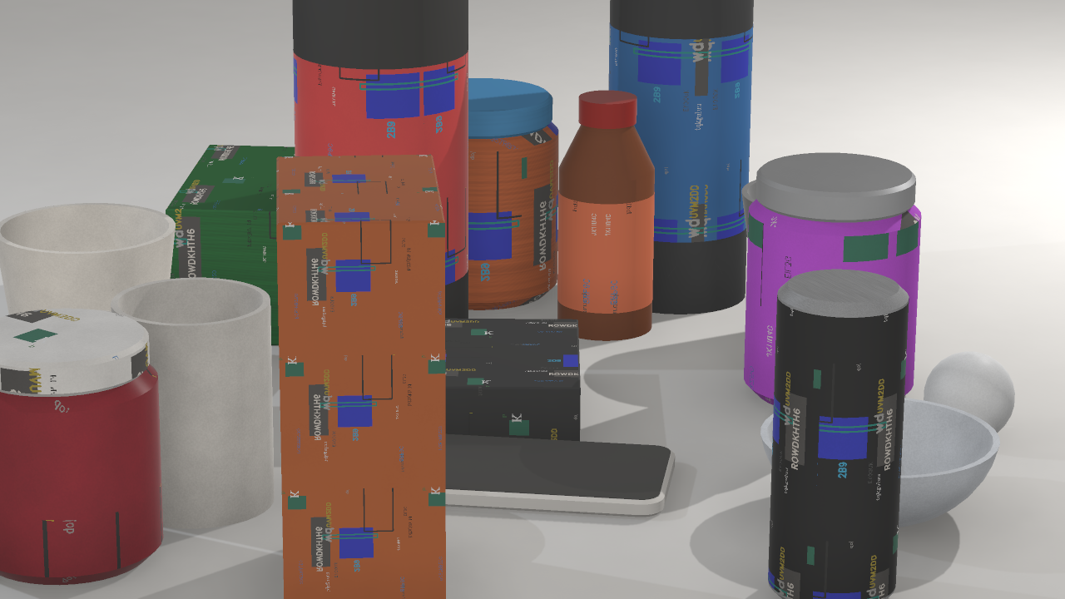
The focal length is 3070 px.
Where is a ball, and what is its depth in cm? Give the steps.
Pixel: (973, 387)
Edge pixels: (933, 368), (1013, 403)
Size in the image = √((1013 - 933)² + (403 - 368)²) = 87 px
Real size ≈ 4.1 cm
Distance from the camera = focal length · real size / size in the image = 3070 · 4.1 / 87 = 144.7 cm
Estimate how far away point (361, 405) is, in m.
1.20
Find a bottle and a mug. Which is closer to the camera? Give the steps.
Bottle: at (606, 222), depth ≈ 157.3 cm
Mug: at (210, 396), depth ≈ 132.5 cm
Comparison: 132.5 < 157.3
Closer: mug
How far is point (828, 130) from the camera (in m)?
2.01
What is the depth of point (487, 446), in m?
1.42
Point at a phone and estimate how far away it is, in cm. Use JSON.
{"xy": [557, 475], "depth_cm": 138.4}
